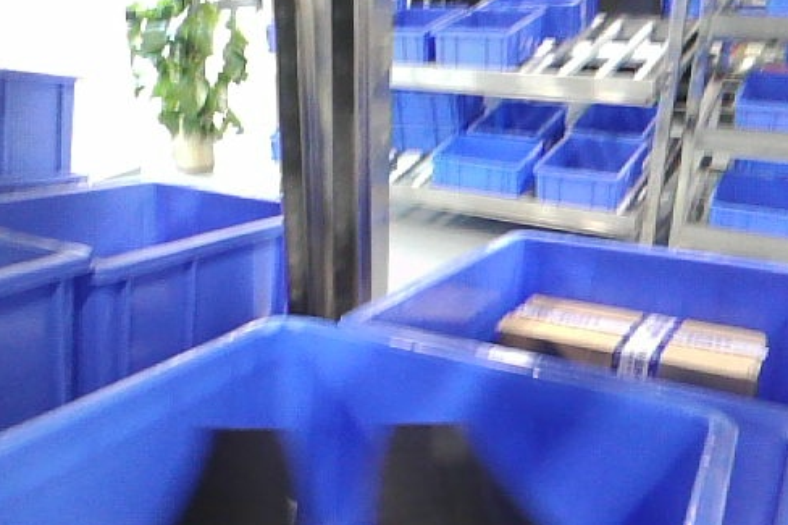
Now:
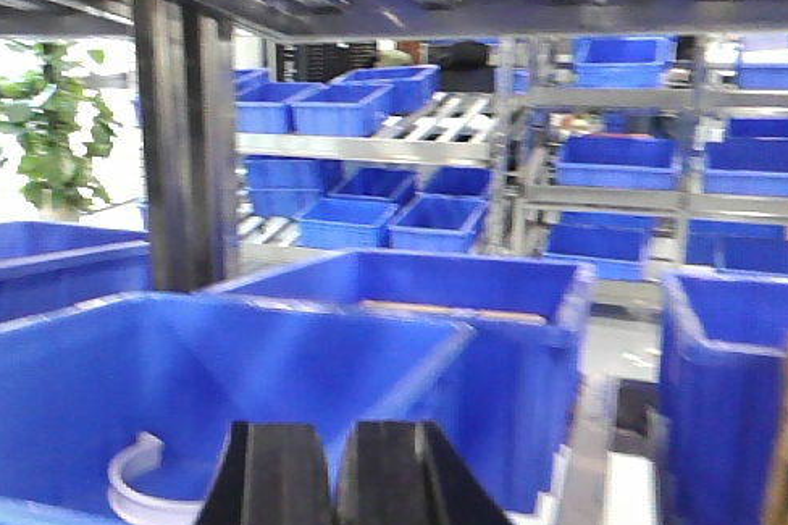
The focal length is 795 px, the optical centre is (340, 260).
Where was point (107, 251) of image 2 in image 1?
[238, 235]
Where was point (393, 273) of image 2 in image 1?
[569, 269]
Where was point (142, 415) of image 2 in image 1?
hidden
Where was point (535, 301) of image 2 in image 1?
[755, 314]
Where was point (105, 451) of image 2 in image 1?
hidden
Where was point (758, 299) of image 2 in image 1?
out of view
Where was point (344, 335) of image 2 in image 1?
[537, 402]
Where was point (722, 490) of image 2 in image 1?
out of view
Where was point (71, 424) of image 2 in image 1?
hidden
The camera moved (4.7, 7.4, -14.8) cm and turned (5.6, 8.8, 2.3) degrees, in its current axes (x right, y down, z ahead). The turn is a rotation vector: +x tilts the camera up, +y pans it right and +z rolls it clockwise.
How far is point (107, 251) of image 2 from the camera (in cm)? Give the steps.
In image 1: (238, 235)
Lens distortion: small
With the camera's turn undone = (238, 235) rotated by (-5.6, -8.8, -2.3) degrees = (111, 320)
Shift in y = 320 - 251 = 69 px
Pixels from centre = 320 - 260 = 60 px
Depth = (focal length * move down - pixels from centre * move ahead) / shift = (795 * 7.4 - 60 * (-14.8)) / 69 = (5883 - (-888)) / 69 = 6771 / 69 = 98.1 cm
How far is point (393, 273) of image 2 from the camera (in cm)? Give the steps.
In image 1: (569, 269)
Lens distortion: small
With the camera's turn undone = (569, 269) rotated by (-5.6, -8.8, -2.3) degrees = (444, 339)
Shift in y = 339 - 273 = 66 px
Pixels from centre = 339 - 260 = 79 px
Depth = (focal length * move down - pixels from centre * move ahead) / shift = (795 * 7.4 - 79 * (-14.8)) / 66 = (5883 - (-1169.2)) / 66 = 7052.2 / 66 = 106.9 cm
